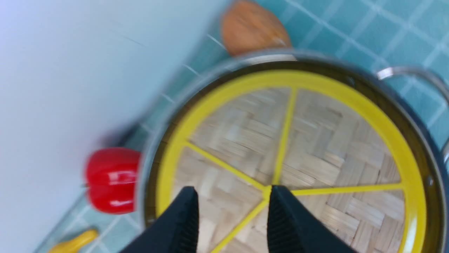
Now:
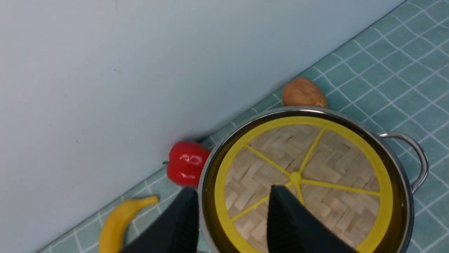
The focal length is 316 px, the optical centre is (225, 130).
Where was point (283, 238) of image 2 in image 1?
on the gripper
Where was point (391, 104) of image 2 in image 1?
[376, 9]
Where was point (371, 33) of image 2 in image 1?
out of view
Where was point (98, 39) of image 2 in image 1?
out of view
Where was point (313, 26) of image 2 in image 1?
out of view
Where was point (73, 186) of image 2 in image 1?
out of view
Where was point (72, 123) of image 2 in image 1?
out of view
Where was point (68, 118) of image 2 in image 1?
out of view
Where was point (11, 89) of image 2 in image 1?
out of view
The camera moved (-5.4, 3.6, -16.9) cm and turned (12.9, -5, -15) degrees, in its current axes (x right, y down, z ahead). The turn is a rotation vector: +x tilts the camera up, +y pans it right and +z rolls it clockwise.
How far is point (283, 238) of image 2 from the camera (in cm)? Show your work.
In image 1: it moves with the camera, so can't triangulate
Depth by eye ≈ 9.4 cm
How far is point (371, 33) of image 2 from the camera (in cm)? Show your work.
In image 1: out of view, so can't triangulate
Depth by eye ≈ 58.1 cm
